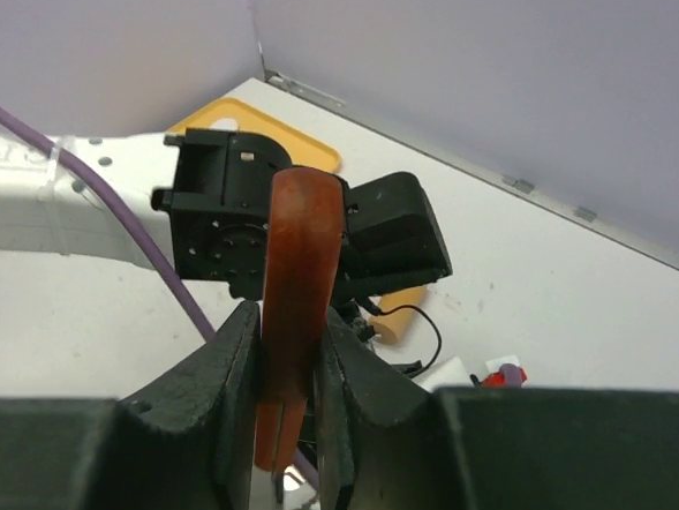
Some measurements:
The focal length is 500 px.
distance camera pixel 148,182
A) 24.6 cm B) 37.4 cm C) 56.9 cm
A
How far is pixel 666,199 from where the picture was taken?
A) 63.0 cm B) 119.7 cm C) 227.5 cm
A
Compare pixel 619,224 with pixel 616,13: which one is closer to the camera?
A) pixel 616,13 B) pixel 619,224
A
Estimate the camera's range to pixel 330,365.
A) 20.0 cm B) 9.7 cm C) 4.7 cm D) 2.3 cm
B
Pixel 428,271 or pixel 88,321: which one is nearer the camera?
A) pixel 428,271 B) pixel 88,321
A
If you stretched a string from pixel 428,271 straight to pixel 619,224, how long would it be?
A) 11.7 cm B) 24.5 cm C) 51.3 cm D) 107.2 cm
C
